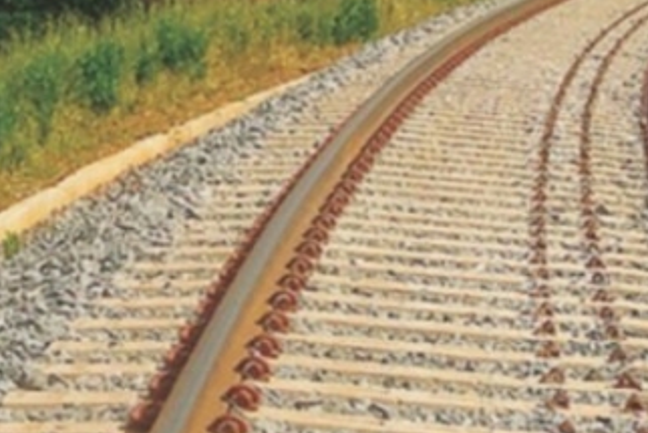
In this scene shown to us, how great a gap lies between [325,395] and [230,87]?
28.8ft

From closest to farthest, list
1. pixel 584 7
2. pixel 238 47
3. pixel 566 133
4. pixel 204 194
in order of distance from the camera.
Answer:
pixel 204 194 < pixel 566 133 < pixel 238 47 < pixel 584 7

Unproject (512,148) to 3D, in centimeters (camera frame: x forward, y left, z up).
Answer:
(1207, -127, 46)

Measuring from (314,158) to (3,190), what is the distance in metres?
1.83

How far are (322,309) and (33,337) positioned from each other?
1238 millimetres

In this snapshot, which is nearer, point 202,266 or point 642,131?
point 202,266

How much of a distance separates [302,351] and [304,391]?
53 centimetres

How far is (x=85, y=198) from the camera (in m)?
10.2

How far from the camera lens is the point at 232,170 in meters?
10.8

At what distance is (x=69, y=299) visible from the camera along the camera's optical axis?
7.80m

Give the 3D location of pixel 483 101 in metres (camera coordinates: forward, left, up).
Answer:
(13.91, -1.24, 0.89)

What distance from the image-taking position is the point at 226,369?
21.0ft

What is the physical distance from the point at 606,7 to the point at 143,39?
28.0 ft

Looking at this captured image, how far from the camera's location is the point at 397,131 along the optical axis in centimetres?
1219

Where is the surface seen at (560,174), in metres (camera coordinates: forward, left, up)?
(11.18, -1.47, 0.26)

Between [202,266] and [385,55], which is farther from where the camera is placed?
[385,55]

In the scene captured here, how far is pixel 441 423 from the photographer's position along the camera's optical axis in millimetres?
6251

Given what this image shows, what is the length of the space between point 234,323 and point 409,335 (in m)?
0.85

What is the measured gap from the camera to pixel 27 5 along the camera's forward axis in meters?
36.3

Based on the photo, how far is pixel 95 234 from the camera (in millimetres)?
9110

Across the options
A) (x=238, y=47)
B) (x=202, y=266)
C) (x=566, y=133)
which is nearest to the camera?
(x=202, y=266)

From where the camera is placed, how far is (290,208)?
352 inches

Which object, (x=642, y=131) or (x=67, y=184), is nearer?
(x=67, y=184)
